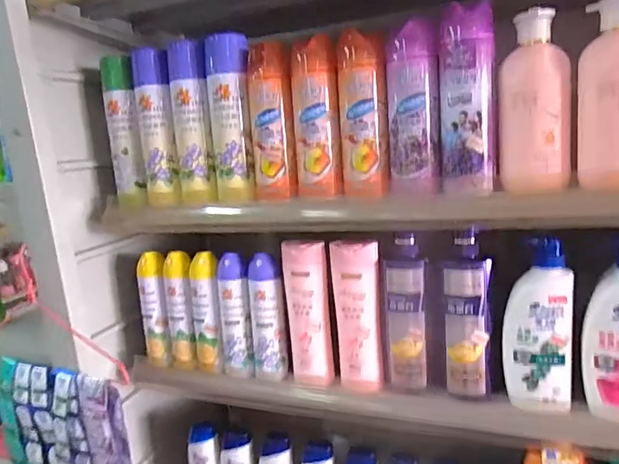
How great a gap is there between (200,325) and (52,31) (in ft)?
1.650

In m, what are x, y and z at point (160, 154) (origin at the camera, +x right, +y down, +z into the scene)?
(-0.231, -0.121, 0.752)

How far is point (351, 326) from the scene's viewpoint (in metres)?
0.682

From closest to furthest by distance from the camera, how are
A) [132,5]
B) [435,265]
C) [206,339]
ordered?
[435,265] < [206,339] < [132,5]

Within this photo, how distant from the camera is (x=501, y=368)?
2.106ft

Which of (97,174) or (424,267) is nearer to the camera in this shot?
(424,267)

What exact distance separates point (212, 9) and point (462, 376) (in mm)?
947

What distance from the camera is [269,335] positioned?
0.742 meters

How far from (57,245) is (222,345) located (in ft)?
0.960

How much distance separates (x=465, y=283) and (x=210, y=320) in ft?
1.308

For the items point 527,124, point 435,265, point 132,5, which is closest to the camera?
point 527,124

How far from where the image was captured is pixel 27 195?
718mm

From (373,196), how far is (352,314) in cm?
16.9

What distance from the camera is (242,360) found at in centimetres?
76.4

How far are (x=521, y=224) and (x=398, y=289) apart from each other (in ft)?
0.583

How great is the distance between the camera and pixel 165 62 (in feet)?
2.373

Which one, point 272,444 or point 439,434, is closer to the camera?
point 439,434

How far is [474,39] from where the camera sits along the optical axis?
560 millimetres

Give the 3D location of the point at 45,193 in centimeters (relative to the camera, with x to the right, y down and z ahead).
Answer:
(-38.4, -5.6, 70.6)

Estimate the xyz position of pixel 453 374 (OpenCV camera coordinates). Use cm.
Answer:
(19.2, 18.9, 64.7)

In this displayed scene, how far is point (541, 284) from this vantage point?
0.592 metres

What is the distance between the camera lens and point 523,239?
627 millimetres

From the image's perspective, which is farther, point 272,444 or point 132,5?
point 132,5
